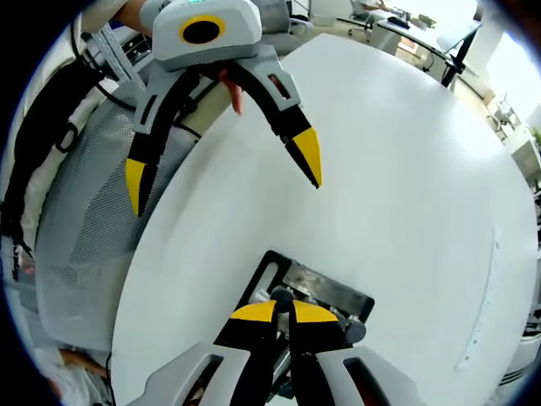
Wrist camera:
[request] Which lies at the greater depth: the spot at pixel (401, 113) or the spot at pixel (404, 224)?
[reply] The spot at pixel (401, 113)
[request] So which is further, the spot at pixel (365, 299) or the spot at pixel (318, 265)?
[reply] The spot at pixel (318, 265)
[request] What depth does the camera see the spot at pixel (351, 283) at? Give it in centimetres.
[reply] 18.2 cm
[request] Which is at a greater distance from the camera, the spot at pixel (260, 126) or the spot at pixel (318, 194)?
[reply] The spot at pixel (260, 126)
